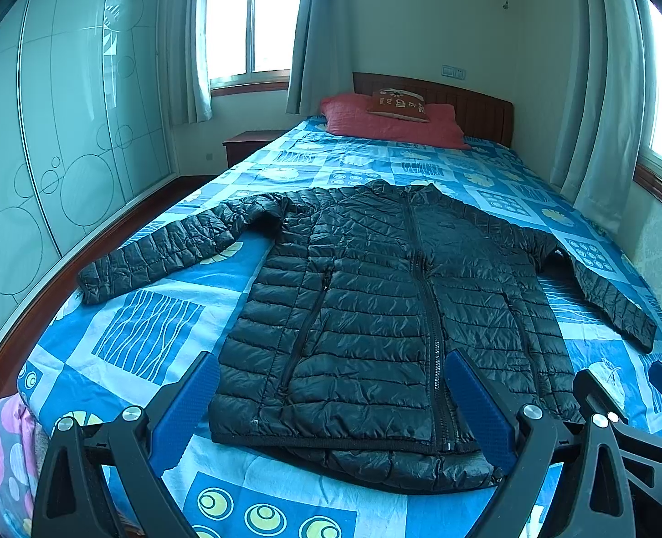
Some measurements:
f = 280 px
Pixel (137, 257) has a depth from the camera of 0.440 meters.
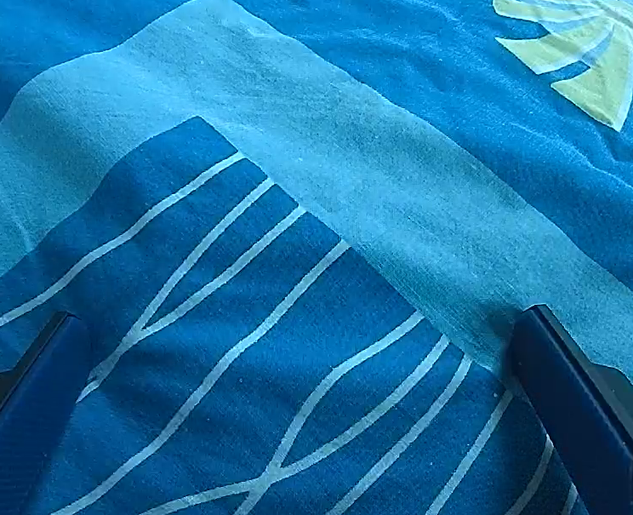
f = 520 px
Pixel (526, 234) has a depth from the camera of 0.118 meters.
